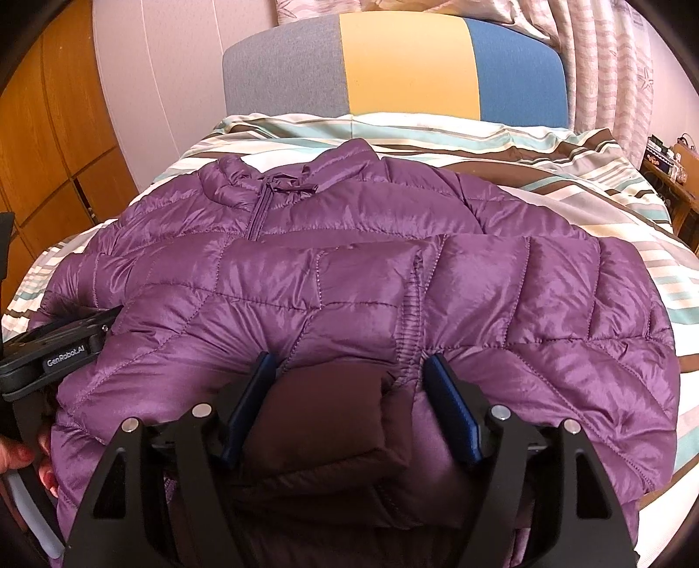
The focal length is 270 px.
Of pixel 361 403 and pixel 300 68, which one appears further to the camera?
pixel 300 68

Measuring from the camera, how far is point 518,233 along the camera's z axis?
14.7 cm

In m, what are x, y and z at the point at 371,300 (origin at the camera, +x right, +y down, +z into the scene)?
(0.009, 0.003, 0.112)

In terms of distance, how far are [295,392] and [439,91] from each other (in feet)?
2.654

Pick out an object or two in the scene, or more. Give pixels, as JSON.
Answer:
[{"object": "cluttered side table", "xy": [668, 171]}]

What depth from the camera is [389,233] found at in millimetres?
157

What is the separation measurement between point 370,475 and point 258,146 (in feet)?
1.947

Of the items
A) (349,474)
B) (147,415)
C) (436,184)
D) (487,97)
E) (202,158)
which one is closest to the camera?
(349,474)

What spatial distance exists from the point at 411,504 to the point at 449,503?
1.2 cm

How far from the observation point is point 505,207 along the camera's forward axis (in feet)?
0.533

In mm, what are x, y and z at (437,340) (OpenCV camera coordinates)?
(39, 21, 114)

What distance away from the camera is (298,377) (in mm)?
100

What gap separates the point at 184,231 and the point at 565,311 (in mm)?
260

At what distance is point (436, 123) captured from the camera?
58.8cm

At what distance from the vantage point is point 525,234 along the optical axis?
0.145m

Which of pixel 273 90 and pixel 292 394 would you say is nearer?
pixel 292 394

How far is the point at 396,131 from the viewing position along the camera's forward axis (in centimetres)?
58.5

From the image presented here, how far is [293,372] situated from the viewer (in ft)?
0.342
